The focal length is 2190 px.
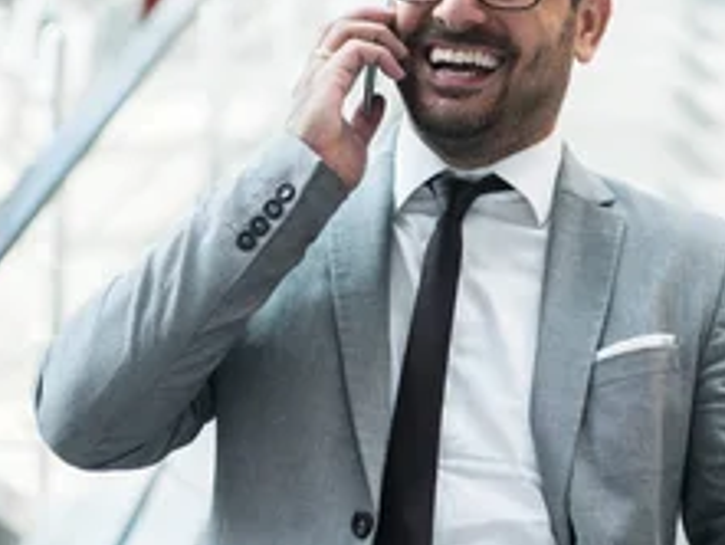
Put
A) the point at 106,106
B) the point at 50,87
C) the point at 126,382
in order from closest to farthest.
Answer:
1. the point at 126,382
2. the point at 106,106
3. the point at 50,87

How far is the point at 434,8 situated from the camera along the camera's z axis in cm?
185

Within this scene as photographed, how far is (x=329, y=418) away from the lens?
6.02 ft

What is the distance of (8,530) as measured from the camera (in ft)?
10.2

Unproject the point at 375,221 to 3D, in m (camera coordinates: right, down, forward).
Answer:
(0.01, -0.05, 1.95)

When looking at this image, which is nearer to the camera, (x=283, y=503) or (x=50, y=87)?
(x=283, y=503)

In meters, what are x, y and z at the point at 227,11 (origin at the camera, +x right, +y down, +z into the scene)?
(-0.34, -0.66, 5.55)

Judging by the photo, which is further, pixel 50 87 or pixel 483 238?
pixel 50 87

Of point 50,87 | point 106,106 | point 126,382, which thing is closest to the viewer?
point 126,382

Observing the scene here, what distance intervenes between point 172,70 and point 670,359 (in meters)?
2.66

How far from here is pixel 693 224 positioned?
2007mm

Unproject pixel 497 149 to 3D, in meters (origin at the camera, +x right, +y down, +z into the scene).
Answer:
(0.12, -0.11, 1.95)

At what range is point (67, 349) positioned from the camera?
1827 millimetres

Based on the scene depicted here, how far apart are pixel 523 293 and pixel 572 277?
0.17 ft

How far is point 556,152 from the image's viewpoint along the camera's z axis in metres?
2.00

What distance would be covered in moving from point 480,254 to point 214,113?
9.77 ft

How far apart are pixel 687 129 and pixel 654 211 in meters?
4.23

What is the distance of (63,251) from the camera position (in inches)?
140

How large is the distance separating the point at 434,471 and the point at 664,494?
0.21 m

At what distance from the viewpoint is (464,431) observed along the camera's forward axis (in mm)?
1850

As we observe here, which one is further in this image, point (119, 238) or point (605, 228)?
point (119, 238)

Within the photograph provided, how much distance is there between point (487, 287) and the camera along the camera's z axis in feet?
6.37

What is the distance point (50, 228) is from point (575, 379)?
1754 millimetres
